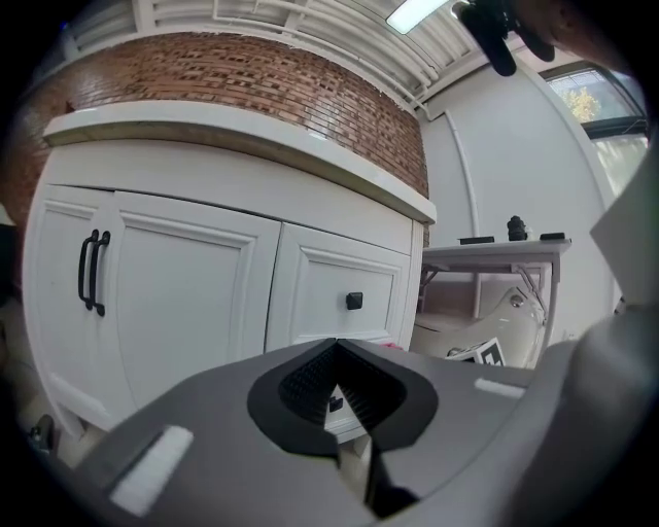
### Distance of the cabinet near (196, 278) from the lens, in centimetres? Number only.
17.4

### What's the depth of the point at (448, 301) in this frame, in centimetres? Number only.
96.3

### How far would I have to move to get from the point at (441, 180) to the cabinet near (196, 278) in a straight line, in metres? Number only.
1.691

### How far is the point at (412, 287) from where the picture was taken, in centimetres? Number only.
34.9

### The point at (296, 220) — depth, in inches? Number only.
9.3

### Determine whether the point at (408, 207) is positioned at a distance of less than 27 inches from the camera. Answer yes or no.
yes

